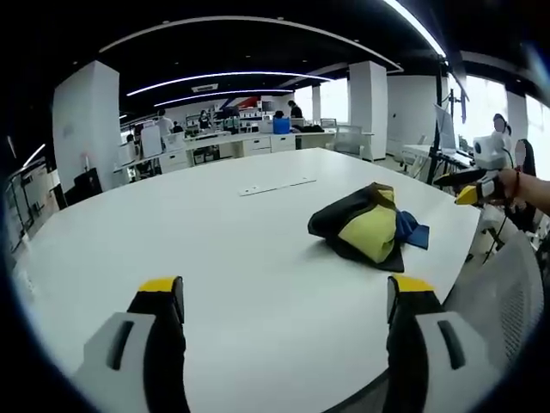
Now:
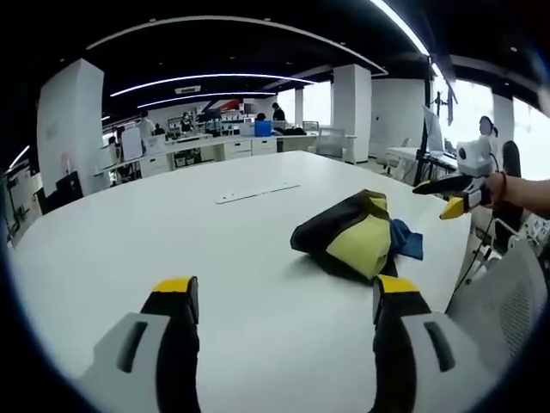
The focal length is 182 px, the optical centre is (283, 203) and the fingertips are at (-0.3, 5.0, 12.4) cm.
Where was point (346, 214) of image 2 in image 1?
[357, 204]
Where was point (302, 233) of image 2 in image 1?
[317, 219]
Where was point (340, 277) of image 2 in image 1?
[351, 260]
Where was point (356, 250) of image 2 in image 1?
[364, 236]
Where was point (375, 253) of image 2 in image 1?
[381, 239]
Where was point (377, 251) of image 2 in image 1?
[383, 237]
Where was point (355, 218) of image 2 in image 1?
[365, 208]
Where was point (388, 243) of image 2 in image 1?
[394, 230]
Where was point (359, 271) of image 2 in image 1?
[367, 255]
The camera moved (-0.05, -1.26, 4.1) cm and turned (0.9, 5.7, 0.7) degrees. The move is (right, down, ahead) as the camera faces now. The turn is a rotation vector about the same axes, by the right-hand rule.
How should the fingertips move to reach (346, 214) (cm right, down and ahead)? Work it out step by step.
Match in image 1: (357, 204)
Lens distortion: small
Corrected for the turn = (357, 204) rotated by (-0.9, -5.7, -0.7) degrees = (337, 206)
Parallax in x = 337 - 346 = -9 px, too small to triangulate
Depth ≈ 28.8 cm
Right of the camera ≈ 10.5 cm
Down from the camera ≈ 1.9 cm
From the fingertips = (right, down, depth) - fingertips = (10.5, 1.9, 28.8) - (-0.3, 5.0, 12.4) = (10.8, -3.1, 16.4) cm
If I closed now, would that point be between the fingertips? no
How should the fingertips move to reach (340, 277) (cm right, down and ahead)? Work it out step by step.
Match in image 1: (351, 260)
Lens distortion: too large to triangulate
Depth ≈ 26.2 cm
Right of the camera ≈ 9.2 cm
Down from the camera ≈ 11.8 cm
From the fingertips = (right, down, depth) - fingertips = (9.2, 11.8, 26.2) - (-0.3, 5.0, 12.4) = (9.5, 6.8, 13.8) cm
If I closed now, would that point be between the fingertips? no
